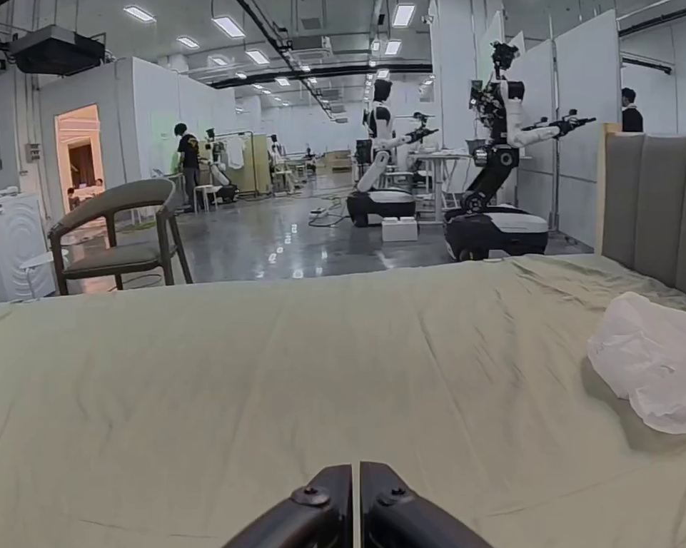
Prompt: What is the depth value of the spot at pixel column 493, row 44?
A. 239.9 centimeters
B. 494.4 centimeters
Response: A. 239.9 centimeters

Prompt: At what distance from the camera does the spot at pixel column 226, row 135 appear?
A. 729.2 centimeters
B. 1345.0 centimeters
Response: A. 729.2 centimeters

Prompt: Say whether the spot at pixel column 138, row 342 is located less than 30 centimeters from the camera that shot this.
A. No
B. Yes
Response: A. No

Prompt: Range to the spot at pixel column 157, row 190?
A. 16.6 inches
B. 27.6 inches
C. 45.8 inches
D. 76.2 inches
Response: D. 76.2 inches

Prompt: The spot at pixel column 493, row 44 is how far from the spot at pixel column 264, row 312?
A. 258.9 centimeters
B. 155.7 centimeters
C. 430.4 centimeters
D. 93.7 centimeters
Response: A. 258.9 centimeters

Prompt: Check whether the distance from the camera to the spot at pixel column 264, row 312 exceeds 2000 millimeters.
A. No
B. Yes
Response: A. No

